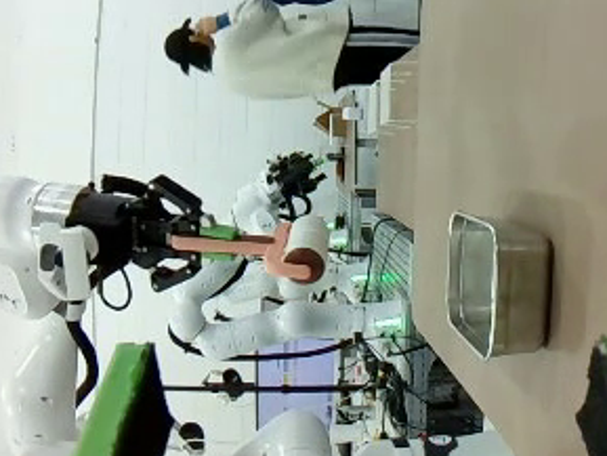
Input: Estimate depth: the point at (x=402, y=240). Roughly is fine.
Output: 8 feet
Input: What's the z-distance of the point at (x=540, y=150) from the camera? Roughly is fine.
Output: 2 feet
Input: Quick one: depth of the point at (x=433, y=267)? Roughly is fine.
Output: 4 feet
